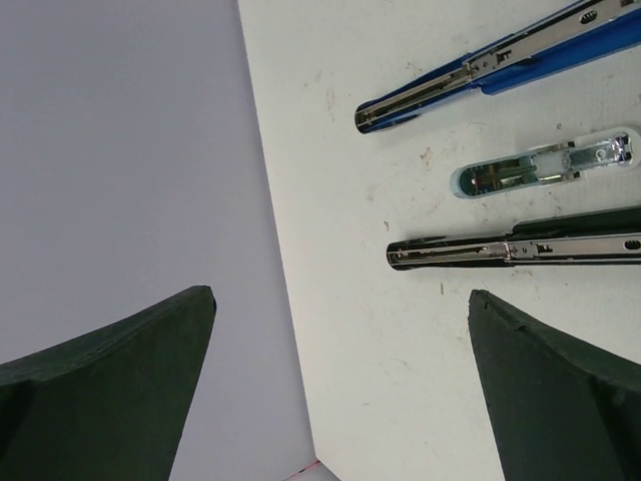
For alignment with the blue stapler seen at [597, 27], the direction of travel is right.
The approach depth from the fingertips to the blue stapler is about 154 millimetres.
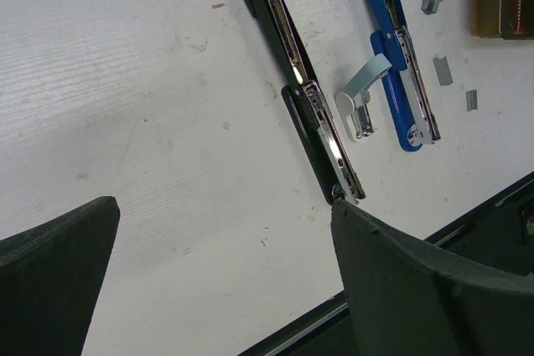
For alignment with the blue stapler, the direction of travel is right.
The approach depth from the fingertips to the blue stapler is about 235 millimetres.
